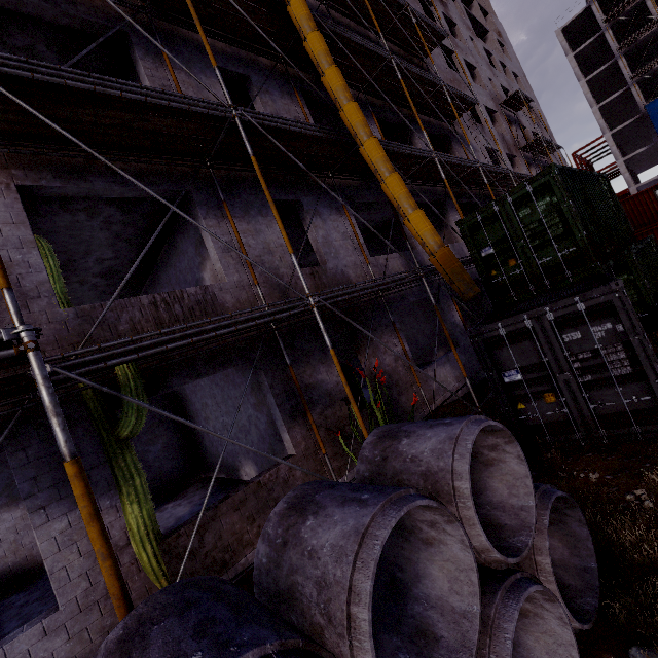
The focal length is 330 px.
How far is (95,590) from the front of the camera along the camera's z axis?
14.9ft

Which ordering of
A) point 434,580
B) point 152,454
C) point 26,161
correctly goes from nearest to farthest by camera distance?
point 434,580 → point 26,161 → point 152,454

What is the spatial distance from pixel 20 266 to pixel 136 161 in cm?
288

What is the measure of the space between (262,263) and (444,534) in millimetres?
6688

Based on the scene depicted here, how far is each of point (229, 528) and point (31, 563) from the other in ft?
28.2

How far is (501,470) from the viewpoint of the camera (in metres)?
3.42

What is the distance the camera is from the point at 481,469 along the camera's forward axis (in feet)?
11.7

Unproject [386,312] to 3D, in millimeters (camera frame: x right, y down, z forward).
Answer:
(1776, -528, 10242)

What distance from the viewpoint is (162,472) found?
12.2 metres

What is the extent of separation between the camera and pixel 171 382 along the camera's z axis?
232 inches

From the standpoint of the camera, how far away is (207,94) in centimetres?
840

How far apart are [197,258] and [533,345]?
8.04 metres

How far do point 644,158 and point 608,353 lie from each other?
6581 centimetres

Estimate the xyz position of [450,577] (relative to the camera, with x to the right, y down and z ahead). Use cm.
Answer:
(94, 191, 253)

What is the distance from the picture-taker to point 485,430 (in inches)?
130

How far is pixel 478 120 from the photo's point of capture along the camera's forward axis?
90.9ft

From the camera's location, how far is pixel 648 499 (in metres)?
4.16

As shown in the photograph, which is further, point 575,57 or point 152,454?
point 575,57

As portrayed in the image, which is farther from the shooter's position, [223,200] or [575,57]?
[575,57]

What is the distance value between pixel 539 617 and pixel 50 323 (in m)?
7.03

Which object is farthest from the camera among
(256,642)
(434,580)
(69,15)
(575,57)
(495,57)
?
(575,57)

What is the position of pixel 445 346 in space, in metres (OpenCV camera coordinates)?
(6.24, 0.96, 17.59)

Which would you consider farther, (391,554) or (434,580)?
(391,554)
